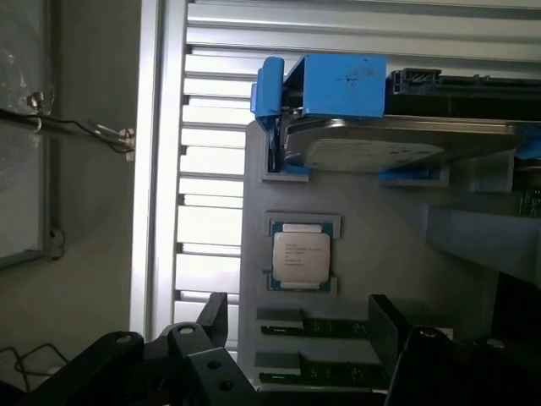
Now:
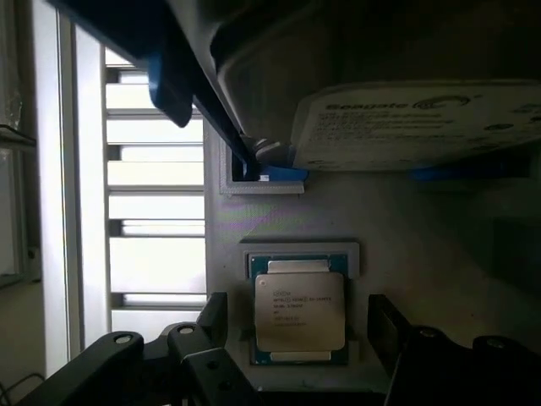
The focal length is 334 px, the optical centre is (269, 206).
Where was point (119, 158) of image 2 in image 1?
[185, 154]
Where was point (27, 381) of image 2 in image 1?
[40, 352]
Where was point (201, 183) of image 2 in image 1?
[242, 173]
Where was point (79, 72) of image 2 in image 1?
[165, 96]
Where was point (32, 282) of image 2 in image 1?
[51, 259]
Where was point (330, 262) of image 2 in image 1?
[322, 227]
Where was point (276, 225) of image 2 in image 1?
[289, 202]
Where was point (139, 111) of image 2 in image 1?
[203, 124]
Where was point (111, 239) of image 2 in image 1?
[179, 207]
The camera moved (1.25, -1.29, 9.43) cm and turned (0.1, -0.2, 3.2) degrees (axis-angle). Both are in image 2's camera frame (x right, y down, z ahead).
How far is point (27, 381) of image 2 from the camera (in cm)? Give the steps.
Same point in image 1: (40, 352)
Lens distortion: small
With the camera's turn undone = (40, 352) rotated by (-0.1, 0.2, -3.2) degrees = (50, 365)
Shift in x = 50 − 27 = 23 px
Pixels from centre = 50 − 269 = -219 px
Depth = (focal length × move right − pixels from centre × move ahead) ÷ shift = (334 × 1.25 − (-219) × 9.43) ÷ 23 = (417.5 − (-2065.17)) ÷ 23 = 2482.67 ÷ 23 = 107.9 cm
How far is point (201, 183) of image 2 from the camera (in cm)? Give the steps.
Same point in image 1: (242, 173)
Lens distortion: small
With the camera's turn undone = (242, 173) rotated by (-0.1, 0.2, -3.2) degrees = (241, 175)
Shift in x = 241 − 201 = 40 px
Pixels from centre = 241 − 269 = -28 px
Depth = (focal length × move right − pixels from centre × move ahead) ÷ shift = (334 × 1.25 − (-28) × 9.43) ÷ 40 = (417.5 − (-264.04)) ÷ 40 = 681.54 ÷ 40 = 17.0 cm
